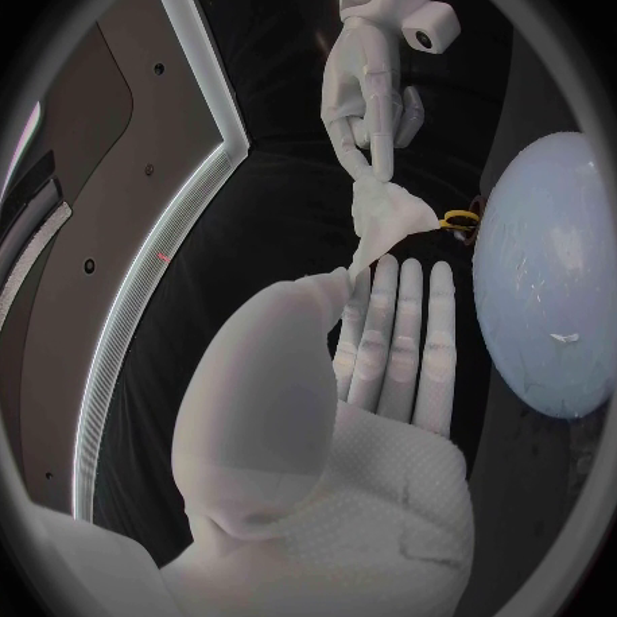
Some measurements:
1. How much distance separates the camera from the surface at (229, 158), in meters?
About 1.210 m.
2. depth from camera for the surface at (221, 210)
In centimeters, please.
About 111.9 cm.
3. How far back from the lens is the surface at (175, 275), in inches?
About 40.4 in.
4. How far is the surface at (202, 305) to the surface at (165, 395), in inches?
About 17.9 in.
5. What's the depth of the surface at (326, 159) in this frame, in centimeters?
About 103.3 cm.
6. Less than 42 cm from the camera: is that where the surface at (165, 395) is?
No.
